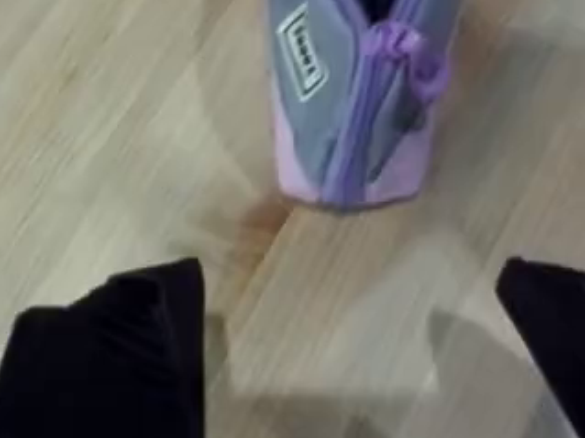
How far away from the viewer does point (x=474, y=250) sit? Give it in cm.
It's roughly 33.2 centimeters from the lens.
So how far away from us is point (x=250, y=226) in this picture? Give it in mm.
Estimated at 335 millimeters.
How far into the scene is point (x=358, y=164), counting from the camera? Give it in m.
0.292 meters, roughly.
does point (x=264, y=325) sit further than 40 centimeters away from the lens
nope
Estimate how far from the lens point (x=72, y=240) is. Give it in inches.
Estimated at 13.1 inches.
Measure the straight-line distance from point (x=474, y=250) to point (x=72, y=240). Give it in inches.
Roughly 7.8 inches in a straight line.
